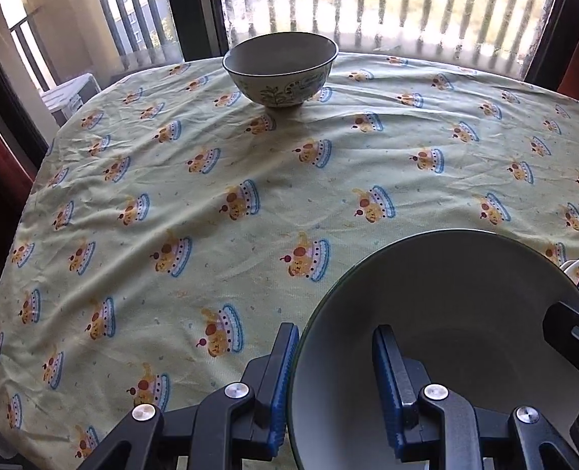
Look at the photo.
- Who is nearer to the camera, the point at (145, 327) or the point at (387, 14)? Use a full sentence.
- Weighing the point at (145, 327) against the point at (387, 14) for camera distance, the nearer is the point at (145, 327).
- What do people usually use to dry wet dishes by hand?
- A dish towel
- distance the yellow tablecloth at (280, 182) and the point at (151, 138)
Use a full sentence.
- Going straight from the yellow tablecloth at (280, 182) to the point at (151, 138) covers 183 mm.
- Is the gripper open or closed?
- The gripper is open, with its fingers apart around a large grey object.
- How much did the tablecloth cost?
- The photo can't tell us what the tablecloth cost.
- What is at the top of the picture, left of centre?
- It is a grey bowl.
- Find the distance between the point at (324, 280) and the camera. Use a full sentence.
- The point at (324, 280) has a depth from the camera of 226 mm.
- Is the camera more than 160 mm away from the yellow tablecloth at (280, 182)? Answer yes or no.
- Yes
